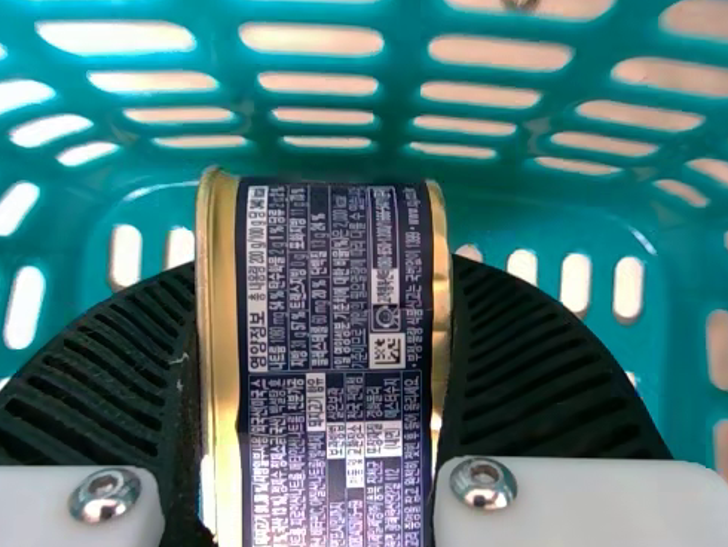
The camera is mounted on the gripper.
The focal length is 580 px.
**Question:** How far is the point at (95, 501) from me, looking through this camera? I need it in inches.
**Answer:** Its depth is about 2.6 inches.

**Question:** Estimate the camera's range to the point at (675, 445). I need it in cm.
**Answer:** Its depth is about 18.4 centimeters.

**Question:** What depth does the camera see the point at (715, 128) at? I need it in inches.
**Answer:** Roughly 4.9 inches from the viewpoint.

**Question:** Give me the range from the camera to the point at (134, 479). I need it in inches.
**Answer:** Close to 2.7 inches.

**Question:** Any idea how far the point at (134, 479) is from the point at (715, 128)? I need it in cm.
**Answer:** My estimate is 13.1 centimeters.

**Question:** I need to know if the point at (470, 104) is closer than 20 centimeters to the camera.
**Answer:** yes

